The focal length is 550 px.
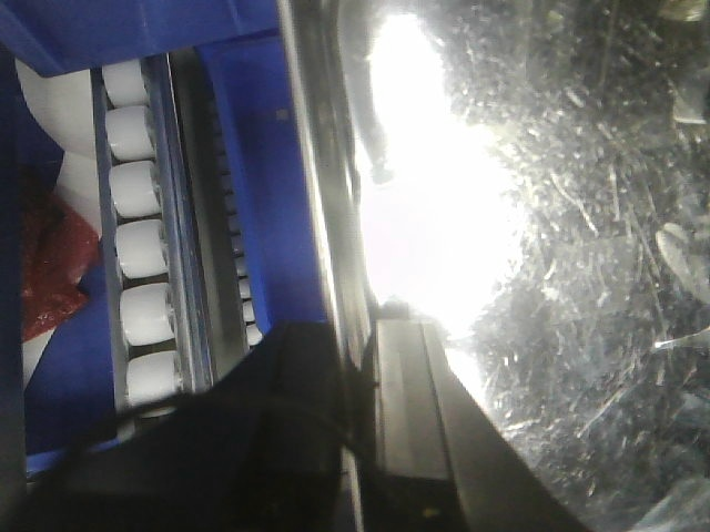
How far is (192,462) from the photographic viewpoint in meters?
0.066

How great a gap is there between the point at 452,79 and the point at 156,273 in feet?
0.889

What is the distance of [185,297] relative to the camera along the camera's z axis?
354 mm

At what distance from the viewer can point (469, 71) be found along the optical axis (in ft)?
0.438

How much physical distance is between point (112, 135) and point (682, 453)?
1.170 feet

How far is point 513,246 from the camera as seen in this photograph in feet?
0.466

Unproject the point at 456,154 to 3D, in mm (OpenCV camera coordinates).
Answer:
(29, -21, 136)

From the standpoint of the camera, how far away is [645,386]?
0.488 feet

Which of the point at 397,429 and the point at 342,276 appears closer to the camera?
the point at 397,429

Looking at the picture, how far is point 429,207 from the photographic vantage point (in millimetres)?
136

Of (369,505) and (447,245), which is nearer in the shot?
(369,505)

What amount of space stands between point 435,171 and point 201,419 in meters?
0.084

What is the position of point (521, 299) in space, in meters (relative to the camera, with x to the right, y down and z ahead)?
(0.047, 0.015, 0.143)

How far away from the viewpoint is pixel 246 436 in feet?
0.239

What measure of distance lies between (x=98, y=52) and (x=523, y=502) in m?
0.349

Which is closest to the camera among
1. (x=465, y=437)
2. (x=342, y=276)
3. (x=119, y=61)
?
(x=465, y=437)

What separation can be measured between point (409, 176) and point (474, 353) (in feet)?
0.162

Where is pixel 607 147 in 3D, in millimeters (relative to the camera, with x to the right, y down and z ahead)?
(69, -24, 143)

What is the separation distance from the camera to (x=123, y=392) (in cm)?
34.3

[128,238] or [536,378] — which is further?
[128,238]

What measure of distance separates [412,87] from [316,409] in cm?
7.9

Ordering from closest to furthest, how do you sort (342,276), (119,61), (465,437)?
1. (465,437)
2. (342,276)
3. (119,61)

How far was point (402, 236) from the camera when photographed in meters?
0.134
